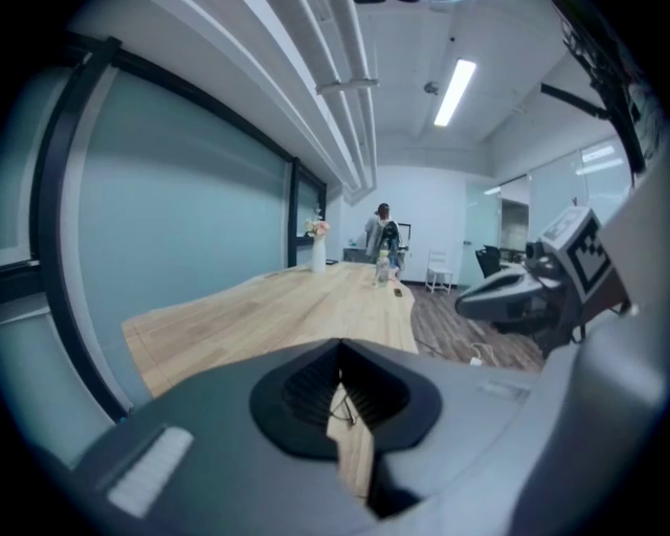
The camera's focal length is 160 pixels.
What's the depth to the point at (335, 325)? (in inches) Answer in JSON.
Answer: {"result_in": 16.1}
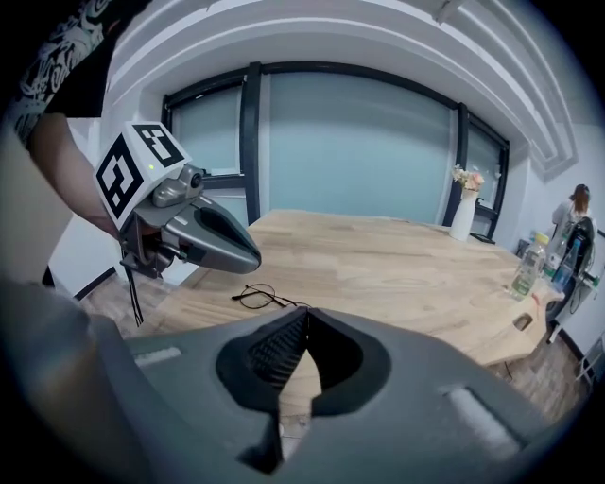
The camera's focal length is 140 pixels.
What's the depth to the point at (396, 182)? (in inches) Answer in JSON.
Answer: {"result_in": 37.4}
